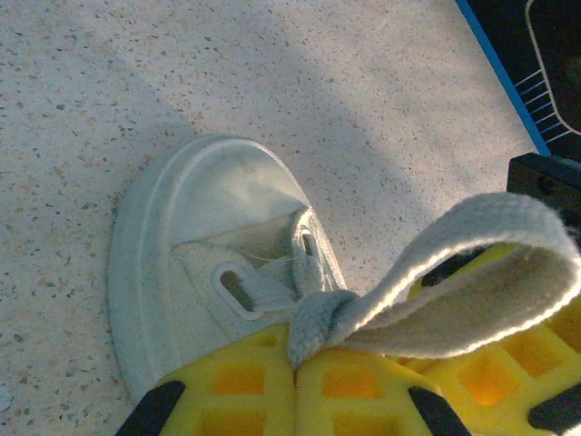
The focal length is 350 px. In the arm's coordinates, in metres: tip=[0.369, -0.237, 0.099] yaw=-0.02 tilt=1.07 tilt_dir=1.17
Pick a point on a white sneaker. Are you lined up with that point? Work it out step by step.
White sneaker: at (200, 236)
Where the gripper would land if lowered vertically: (295, 347)
Error right in the picture: about -0.018 m
Error up in the picture: about 0.042 m
Picture right, in the arm's axes = (cos(yaw), sin(yaw)) = (cos(-0.02), sin(-0.02)) = (1.000, -0.020)
Picture up, in the arm's axes = (-sin(yaw), cos(yaw)) = (0.020, 1.000)
Move = error right * picture right + error up * picture up = -0.018 * (1.000, -0.020) + 0.042 * (0.020, 1.000) = (-0.017, 0.042) m
New position = tip + move = (0.369, -0.237) + (-0.017, 0.042) = (0.352, -0.195) m
Distance to move = sqrt((-0.017)^2 + 0.042^2) = 0.045 m
Lined up (within 0.02 m)? 0.045 >= 0.02, so no
